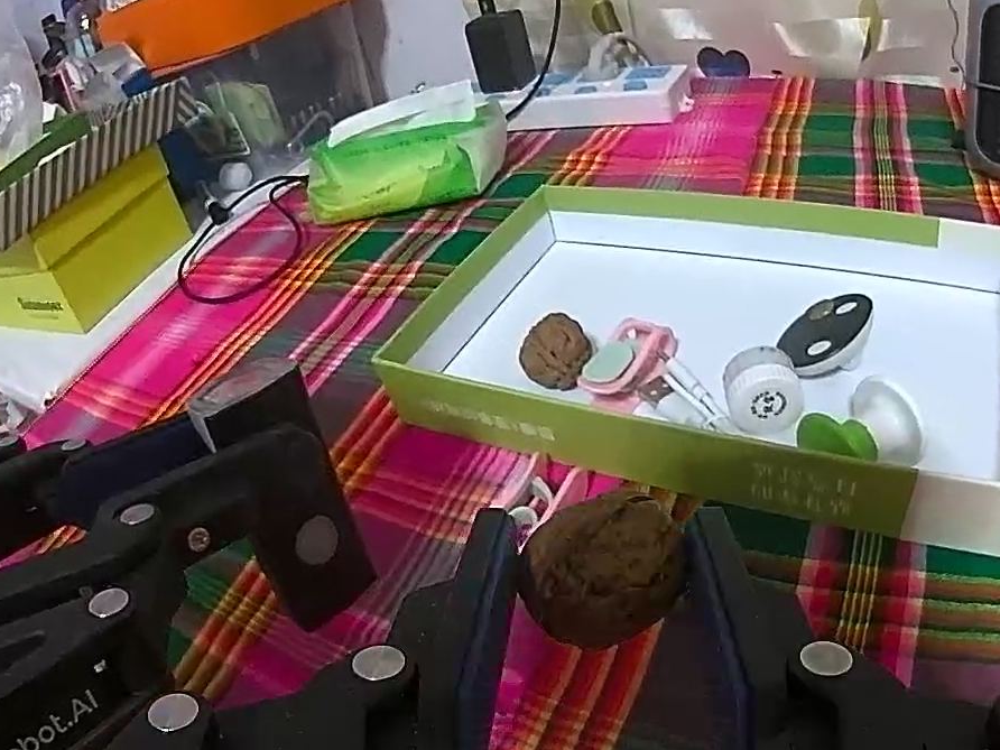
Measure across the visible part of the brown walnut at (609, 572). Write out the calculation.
Real size ~ 2.5 cm
Edges: (585, 499), (631, 638)
Size in pixels = sqrt((631 - 585)**2 + (638 - 499)**2) = 146 px
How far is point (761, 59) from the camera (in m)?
0.552
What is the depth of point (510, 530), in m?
0.115
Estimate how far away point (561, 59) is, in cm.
59.4
